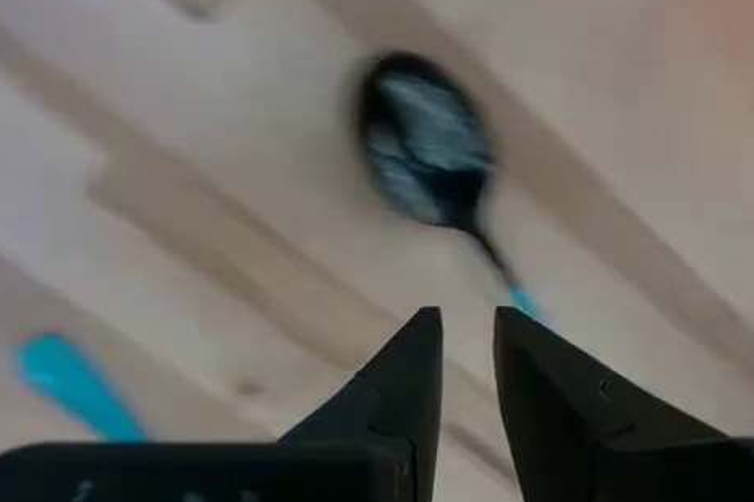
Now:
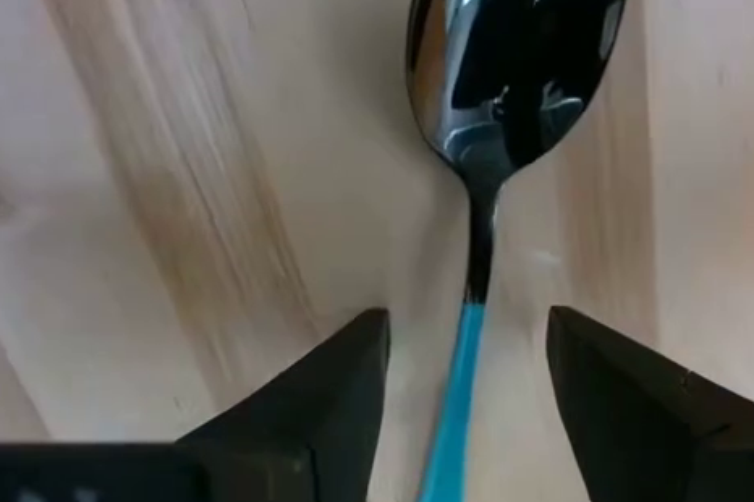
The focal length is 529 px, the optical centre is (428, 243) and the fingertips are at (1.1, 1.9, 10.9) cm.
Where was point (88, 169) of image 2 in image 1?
[285, 348]
